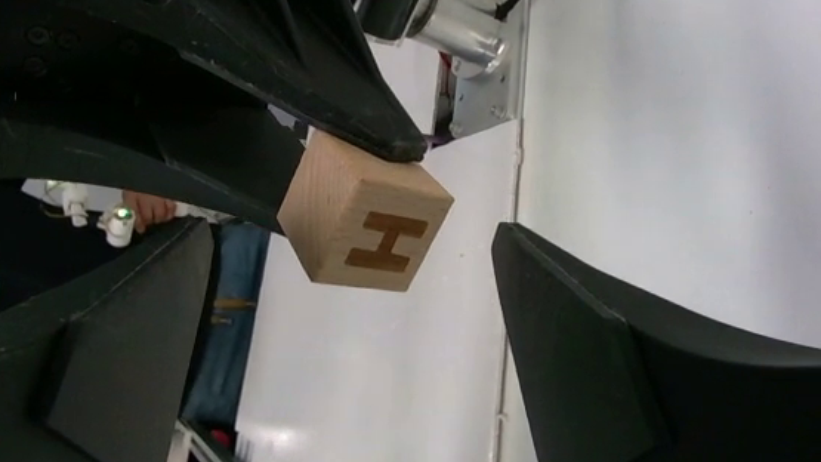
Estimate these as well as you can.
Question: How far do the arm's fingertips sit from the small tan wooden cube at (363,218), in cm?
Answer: 1.6 centimeters

